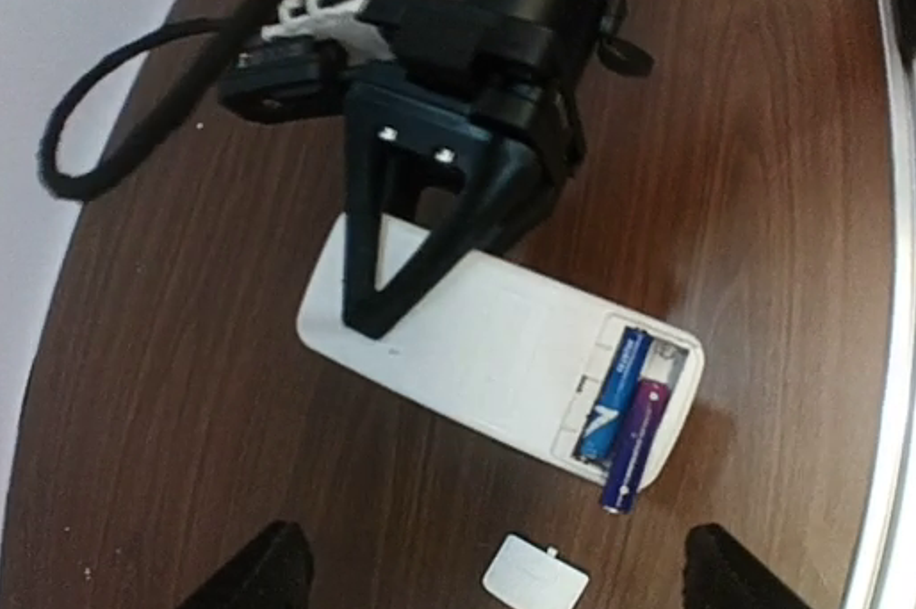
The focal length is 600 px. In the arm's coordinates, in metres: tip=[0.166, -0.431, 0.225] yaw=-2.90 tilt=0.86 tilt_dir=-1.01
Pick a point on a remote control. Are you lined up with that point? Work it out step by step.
Remote control: pixel (471, 337)
Going straight down, the gripper lands at: (639, 500)
Gap right in the image ≈ -0.034 m
Gap up in the image ≈ 0.058 m
Image right, in the arm's axes = (cos(yaw), sin(yaw)) = (cos(-2.90), sin(-2.90)) = (-0.971, -0.239)
Image up, in the arm's axes = (-sin(yaw), cos(yaw)) = (0.239, -0.971)
Move = gap right × image right + gap up × image up = -0.034 × (-0.971, -0.239) + 0.058 × (0.239, -0.971) = (0.047, -0.048) m
New position = tip + move = (0.166, -0.431) + (0.047, -0.048) = (0.213, -0.479) m
Length of the move = √(0.047² + (-0.048)²) = 0.067 m
Lined up (within 0.02 m)? 0.067 ≥ 0.02, so no
